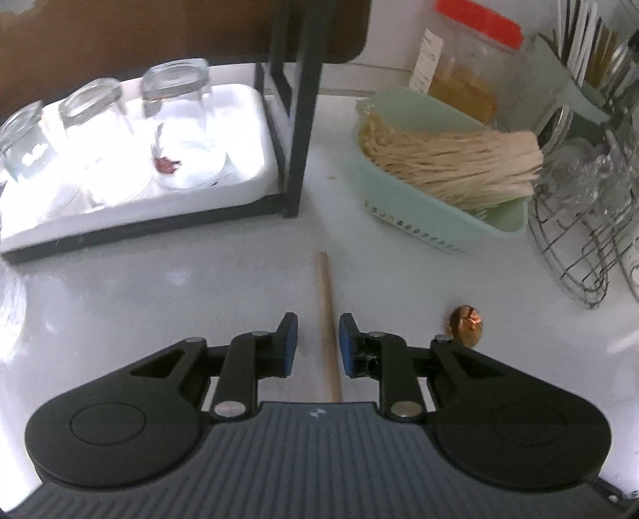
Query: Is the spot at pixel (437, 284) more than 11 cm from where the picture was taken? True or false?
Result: true
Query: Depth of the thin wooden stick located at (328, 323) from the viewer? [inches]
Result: 7.2 in
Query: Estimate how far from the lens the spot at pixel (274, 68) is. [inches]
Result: 7.2 in
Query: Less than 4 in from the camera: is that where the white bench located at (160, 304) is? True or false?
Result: false
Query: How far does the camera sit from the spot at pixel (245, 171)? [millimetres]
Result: 219 mm
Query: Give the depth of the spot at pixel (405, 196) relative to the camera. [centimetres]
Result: 17.6 cm
